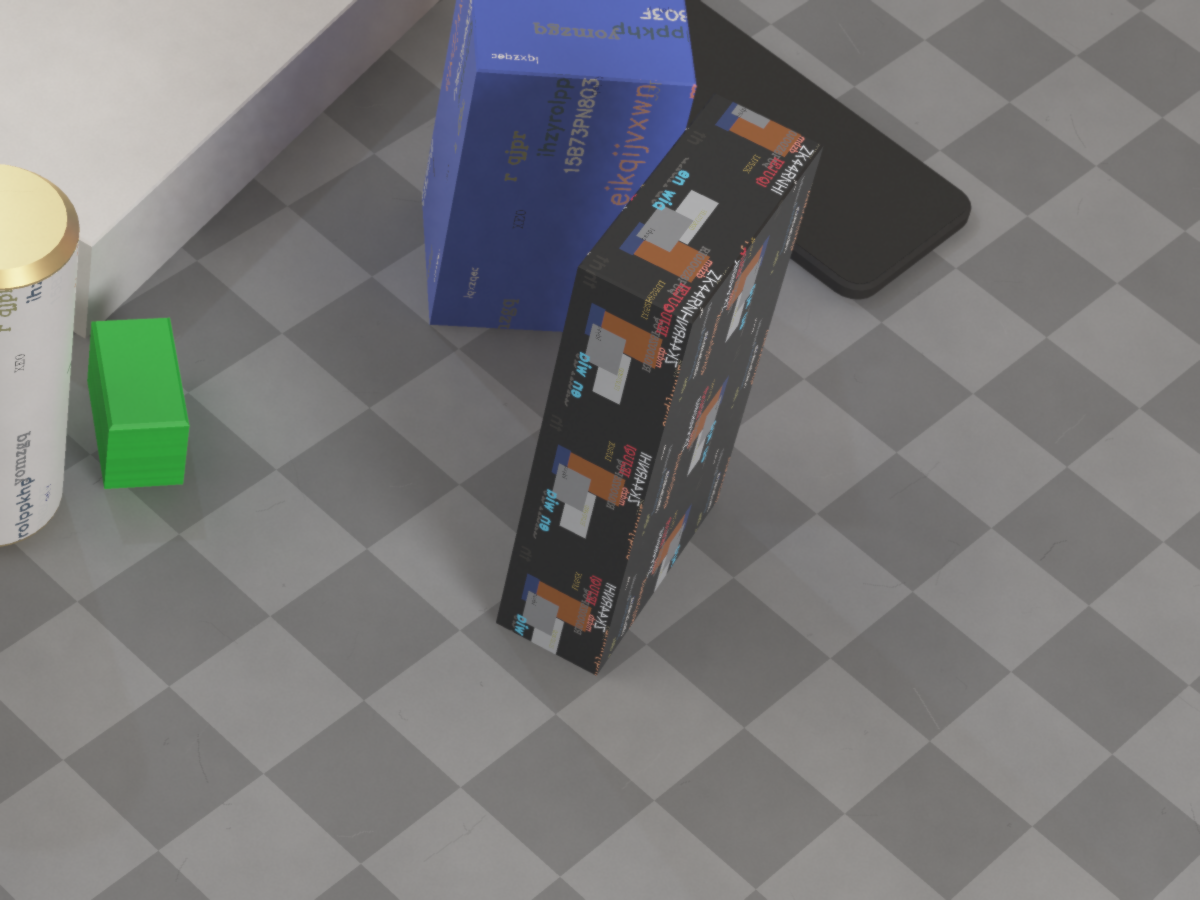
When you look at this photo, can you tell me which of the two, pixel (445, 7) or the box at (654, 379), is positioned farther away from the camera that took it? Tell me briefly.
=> Pixel (445, 7) is deeper.
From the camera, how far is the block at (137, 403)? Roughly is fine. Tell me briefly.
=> The block at (137, 403) sits about 111 cm away.
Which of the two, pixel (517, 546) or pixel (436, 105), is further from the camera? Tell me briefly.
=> It's pixel (436, 105).
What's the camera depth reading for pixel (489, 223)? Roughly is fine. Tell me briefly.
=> Approximately 117 cm.
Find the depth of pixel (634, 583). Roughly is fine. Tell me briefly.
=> That's 110 cm.
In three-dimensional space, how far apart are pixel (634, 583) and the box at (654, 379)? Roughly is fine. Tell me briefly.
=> About 11 cm apart.
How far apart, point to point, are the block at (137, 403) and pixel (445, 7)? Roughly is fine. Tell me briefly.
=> My estimate is 27 cm.
